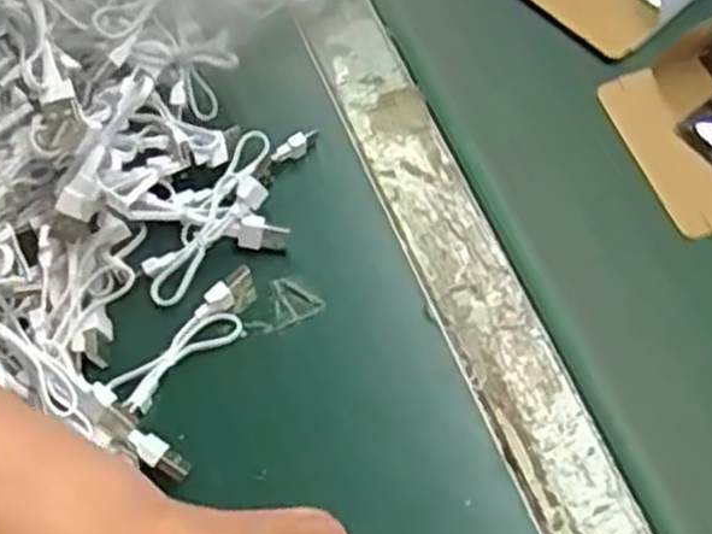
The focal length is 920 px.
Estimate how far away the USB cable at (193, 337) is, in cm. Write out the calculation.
Opposite edges: (120, 409), (254, 283)
Physical span ~ 7.6 cm
Span in pixels = sqrt((254 - 120)**2 + (409 - 283)**2) = 184 px
Distance = focal length * physical span / span in pixels = 920 * 7.6 / 184 = 38.0 cm
